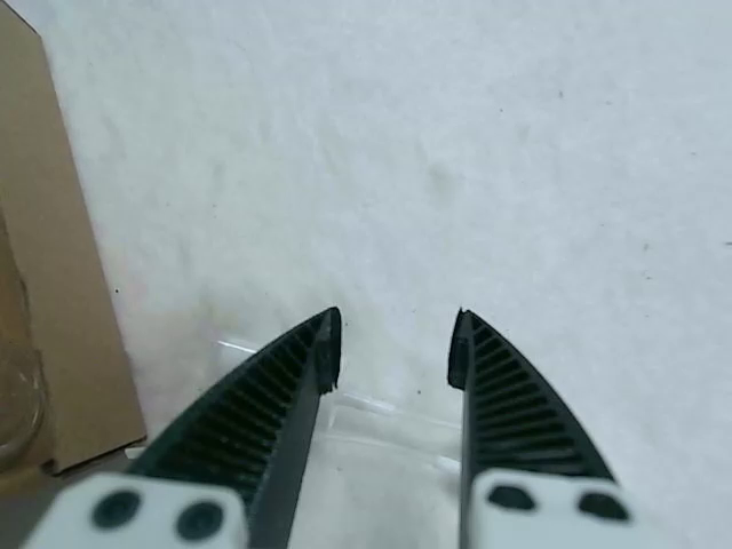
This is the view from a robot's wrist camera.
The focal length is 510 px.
Q: For the log: distance between point <559, 201> and point <458, 124>, in cm? Roughly is fine.
A: Approx. 5 cm
Q: what is distance between point <373, 76> and point <311, 116>
(in cm) Roughly is fine.
A: Approx. 3 cm
Q: Q: distance between point <25, 268> and point <370, 95>, in cm? Roughly is fine.
A: Approx. 13 cm
